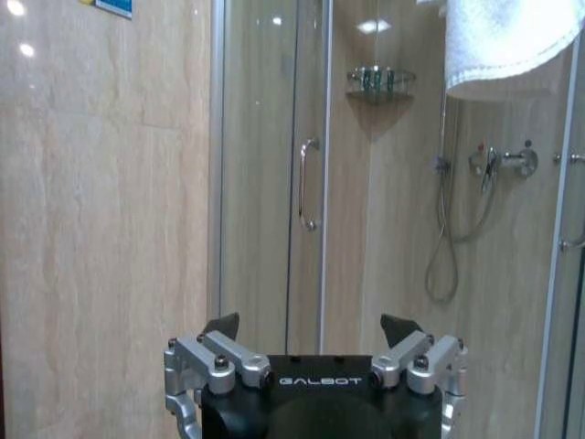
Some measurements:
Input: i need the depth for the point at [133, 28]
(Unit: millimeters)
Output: 815 mm
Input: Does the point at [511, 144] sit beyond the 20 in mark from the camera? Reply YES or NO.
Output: YES
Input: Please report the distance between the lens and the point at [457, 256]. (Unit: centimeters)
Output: 118.4 cm
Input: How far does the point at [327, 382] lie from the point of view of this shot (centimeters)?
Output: 13.0 cm
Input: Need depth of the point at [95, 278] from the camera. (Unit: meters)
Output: 0.797 m
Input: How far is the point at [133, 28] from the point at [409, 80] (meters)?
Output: 1.093 m
